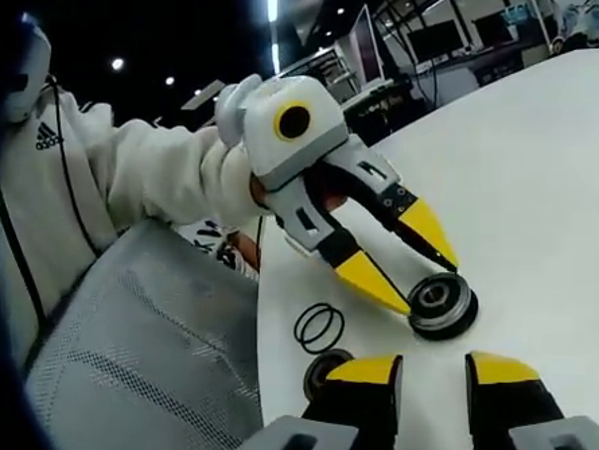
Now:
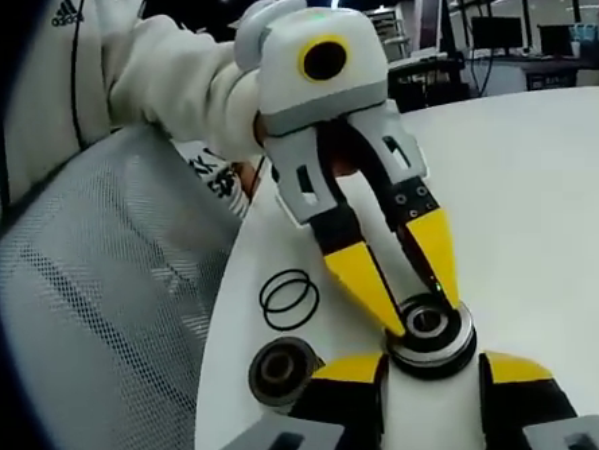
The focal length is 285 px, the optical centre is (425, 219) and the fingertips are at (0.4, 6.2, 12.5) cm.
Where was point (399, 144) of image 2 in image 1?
[372, 165]
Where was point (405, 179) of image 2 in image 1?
[386, 188]
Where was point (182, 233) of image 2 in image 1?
[206, 307]
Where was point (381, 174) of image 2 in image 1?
[367, 191]
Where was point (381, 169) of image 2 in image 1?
[365, 187]
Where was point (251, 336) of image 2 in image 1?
[296, 364]
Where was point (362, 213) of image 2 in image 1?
[356, 229]
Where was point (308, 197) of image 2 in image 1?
[311, 232]
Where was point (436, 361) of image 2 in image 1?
[443, 326]
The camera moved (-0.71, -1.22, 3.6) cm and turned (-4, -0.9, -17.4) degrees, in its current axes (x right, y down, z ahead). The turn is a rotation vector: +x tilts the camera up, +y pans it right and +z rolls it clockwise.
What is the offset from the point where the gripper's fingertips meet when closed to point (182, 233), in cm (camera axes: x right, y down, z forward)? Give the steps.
Same point in image 1: (206, 307)
Lens distortion: too large to triangulate
Estimated depth ≈ 21.0 cm
Right of the camera ≈ -24.5 cm
Down from the camera ≈ 1.5 cm
From the fingertips = (right, down, depth) − fingertips = (-24.5, 1.5, 21.0) − (0.4, 6.2, 12.5) = (-24.9, -4.7, 8.5) cm
Between the fingers? no
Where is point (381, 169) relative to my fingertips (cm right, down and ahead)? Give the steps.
Same point in image 1: (365, 187)
Lens distortion: too large to triangulate
Estimated depth ≈ 14.9 cm
Right of the camera = (x − centre x) × depth ÷ focal length = (381 − 425) × 14.9 ÷ 285 = -2.3 cm
Down from the camera = (y − centre y) × depth ÷ focal length = (169 − 219) × 14.9 ÷ 285 = -2.6 cm
From the fingertips = (right, down, depth) − fingertips = (-2.3, -2.6, 14.9) − (0.4, 6.2, 12.5) = (-2.7, -8.8, 2.4) cm
Between the fingers? no
